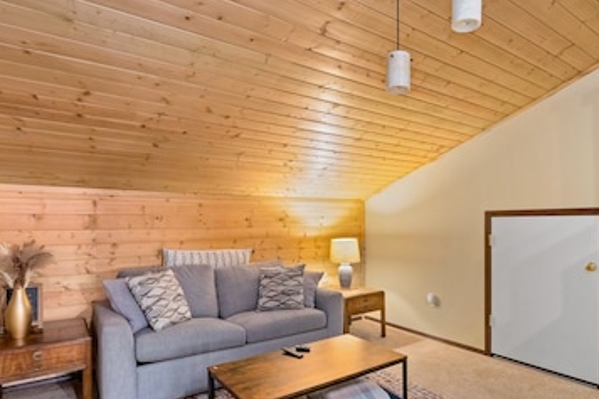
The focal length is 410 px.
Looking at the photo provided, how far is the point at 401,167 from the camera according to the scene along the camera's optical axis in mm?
4254

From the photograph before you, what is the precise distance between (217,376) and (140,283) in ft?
3.82

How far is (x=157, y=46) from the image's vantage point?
2.19 meters

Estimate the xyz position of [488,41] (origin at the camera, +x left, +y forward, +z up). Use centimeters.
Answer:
(-120, 247, 98)

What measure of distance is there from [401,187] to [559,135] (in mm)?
1765

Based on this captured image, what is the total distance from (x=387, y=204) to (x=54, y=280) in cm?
325

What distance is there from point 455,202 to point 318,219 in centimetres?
154

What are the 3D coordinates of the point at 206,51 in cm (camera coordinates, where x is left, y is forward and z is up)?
(47, 228, 78)

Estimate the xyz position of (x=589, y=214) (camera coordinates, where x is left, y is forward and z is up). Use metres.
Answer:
(-2.20, 2.87, -0.11)

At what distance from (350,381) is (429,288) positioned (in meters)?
2.12

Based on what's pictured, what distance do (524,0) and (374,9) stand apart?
838mm

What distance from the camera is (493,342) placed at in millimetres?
3537

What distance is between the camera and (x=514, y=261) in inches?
134

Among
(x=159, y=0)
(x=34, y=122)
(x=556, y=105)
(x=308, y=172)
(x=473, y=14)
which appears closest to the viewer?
(x=473, y=14)

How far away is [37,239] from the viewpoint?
3.34 metres

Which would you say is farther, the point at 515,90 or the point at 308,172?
the point at 308,172

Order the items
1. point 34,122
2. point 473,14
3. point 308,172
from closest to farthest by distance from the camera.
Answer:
point 473,14, point 34,122, point 308,172

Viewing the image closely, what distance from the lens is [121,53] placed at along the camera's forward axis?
2.19 m

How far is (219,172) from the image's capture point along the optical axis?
3.63 metres

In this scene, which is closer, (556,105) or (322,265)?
(556,105)

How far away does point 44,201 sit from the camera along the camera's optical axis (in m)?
3.36

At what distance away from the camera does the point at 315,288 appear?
378cm

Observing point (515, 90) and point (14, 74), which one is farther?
point (515, 90)
